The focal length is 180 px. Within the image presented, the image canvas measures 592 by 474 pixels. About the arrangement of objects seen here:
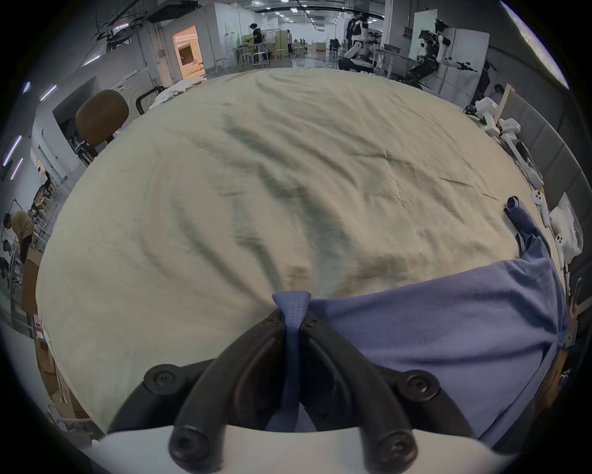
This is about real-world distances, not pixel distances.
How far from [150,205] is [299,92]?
343 millimetres

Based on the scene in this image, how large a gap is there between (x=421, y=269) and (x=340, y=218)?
0.239 feet

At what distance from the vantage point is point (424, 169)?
159 mm

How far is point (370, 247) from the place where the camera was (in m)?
0.115

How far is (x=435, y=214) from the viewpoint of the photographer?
0.423 feet

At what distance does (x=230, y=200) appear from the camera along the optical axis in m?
0.138

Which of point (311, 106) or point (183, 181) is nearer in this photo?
point (183, 181)

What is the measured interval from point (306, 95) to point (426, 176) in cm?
26.9

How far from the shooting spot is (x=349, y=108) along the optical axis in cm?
23.5

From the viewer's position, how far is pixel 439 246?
0.114 meters

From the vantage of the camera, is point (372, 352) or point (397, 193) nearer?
point (372, 352)

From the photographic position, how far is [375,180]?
14.7 centimetres

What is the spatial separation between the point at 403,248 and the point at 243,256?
115 mm

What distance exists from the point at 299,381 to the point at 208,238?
114 millimetres

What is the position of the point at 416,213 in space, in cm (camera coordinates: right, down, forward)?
(10.5, -2.1, 12.9)

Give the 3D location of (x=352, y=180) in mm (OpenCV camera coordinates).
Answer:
(51, -51, 146)

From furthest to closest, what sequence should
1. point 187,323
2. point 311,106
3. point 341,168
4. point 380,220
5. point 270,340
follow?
point 311,106 → point 341,168 → point 380,220 → point 187,323 → point 270,340

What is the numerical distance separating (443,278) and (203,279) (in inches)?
6.75

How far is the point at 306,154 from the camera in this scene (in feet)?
0.538

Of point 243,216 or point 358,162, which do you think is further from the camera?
point 358,162

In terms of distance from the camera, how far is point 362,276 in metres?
0.106

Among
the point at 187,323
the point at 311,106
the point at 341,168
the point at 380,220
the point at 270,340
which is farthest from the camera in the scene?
the point at 311,106

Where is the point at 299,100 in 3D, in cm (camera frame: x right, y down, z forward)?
(0.5, -24.5, 25.1)
